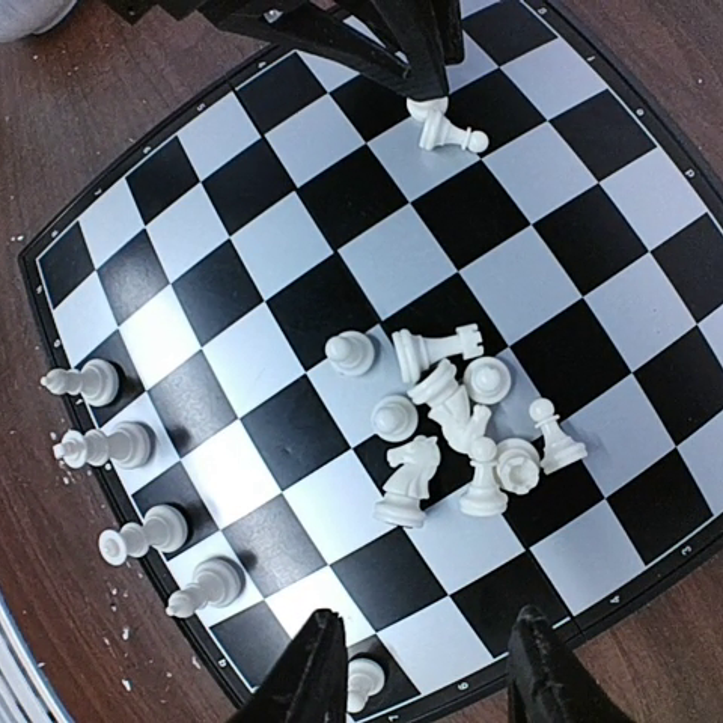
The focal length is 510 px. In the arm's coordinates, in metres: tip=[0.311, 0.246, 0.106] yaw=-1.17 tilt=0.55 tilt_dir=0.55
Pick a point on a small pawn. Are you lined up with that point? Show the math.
Small pawn: at (217, 580)
Where the gripper would land: (445, 543)
Gap right in the picture ≈ -0.084 m
Gap up in the picture ≈ -0.017 m
Picture right, in the arm's axes = (cos(yaw), sin(yaw)) = (cos(-1.17), sin(-1.17)) = (0.390, -0.921)
Picture up, in the arm's axes = (-sin(yaw), cos(yaw)) = (0.921, 0.390)
Move = gap right · picture right + gap up · picture up = -0.084 · (0.390, -0.921) + (-0.017) · (0.921, 0.390) = (-0.048, 0.071) m
Goal = tip + move = (0.311, 0.246) + (-0.048, 0.071) = (0.263, 0.317) m
Length of the move = √((-0.048)² + 0.071²) = 0.086 m
Lined up (within 0.02 m)? 0.086 ≥ 0.02, so no
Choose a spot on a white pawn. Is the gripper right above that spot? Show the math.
White pawn: at (562, 451)
Where the gripper would land: (445, 543)
Gap right in the picture ≈ 0.038 m
Gap up in the picture ≈ 0.033 m
Picture right, in the arm's axes = (cos(yaw), sin(yaw)) = (cos(-1.17), sin(-1.17)) = (0.390, -0.921)
Picture up, in the arm's axes = (-sin(yaw), cos(yaw)) = (0.921, 0.390)
Move = gap right · picture right + gap up · picture up = 0.038 · (0.390, -0.921) + 0.033 · (0.921, 0.390) = (0.045, -0.022) m
Goal = tip + move = (0.311, 0.246) + (0.045, -0.022) = (0.356, 0.224) m
Length of the move = √(0.045² + (-0.022)²) = 0.050 m
Lined up (within 0.02 m)? 0.050 ≥ 0.02, so no
